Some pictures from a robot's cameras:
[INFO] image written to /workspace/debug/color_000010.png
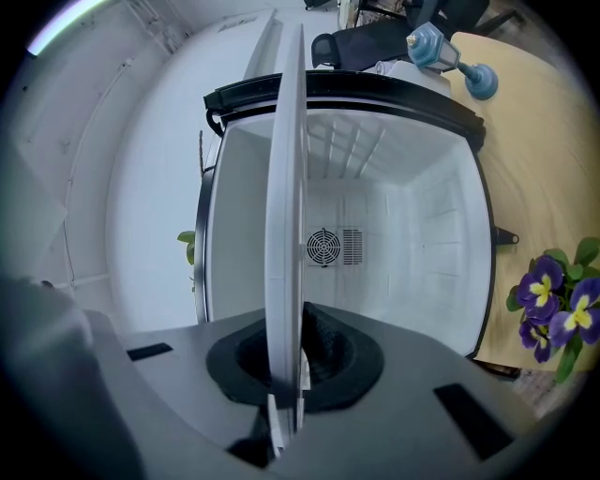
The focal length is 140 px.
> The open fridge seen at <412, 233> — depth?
about 13.4 inches
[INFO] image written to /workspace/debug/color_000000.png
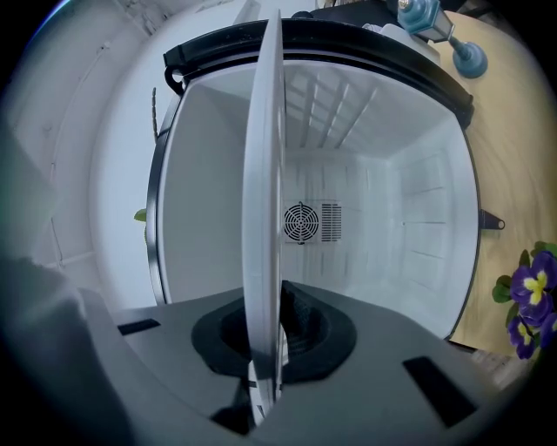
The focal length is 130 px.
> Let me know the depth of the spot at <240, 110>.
about 6.3 inches
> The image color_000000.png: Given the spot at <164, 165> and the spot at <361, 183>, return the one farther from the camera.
the spot at <361, 183>
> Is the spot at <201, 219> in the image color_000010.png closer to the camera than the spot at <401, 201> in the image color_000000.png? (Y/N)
Y
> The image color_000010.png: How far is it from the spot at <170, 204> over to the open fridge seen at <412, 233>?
about 41.2 inches
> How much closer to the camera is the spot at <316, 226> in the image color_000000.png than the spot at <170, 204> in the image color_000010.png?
11.0 inches
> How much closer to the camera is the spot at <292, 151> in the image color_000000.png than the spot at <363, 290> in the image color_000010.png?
2.0 inches
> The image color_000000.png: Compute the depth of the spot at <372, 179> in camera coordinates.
about 11.7 inches
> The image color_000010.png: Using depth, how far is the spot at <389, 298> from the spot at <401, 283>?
about 2.1 inches
